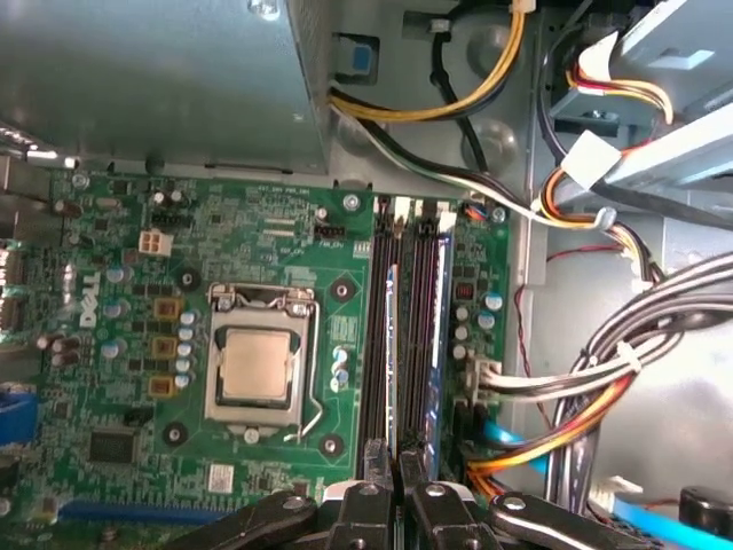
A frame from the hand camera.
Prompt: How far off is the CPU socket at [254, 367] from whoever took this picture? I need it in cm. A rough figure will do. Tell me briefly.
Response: Depth: 21 centimeters.

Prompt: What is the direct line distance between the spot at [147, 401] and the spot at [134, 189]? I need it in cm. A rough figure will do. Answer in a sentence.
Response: That's roughly 10 centimeters.

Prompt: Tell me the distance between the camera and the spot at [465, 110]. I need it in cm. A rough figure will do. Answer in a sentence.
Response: I'd say 19 centimeters.

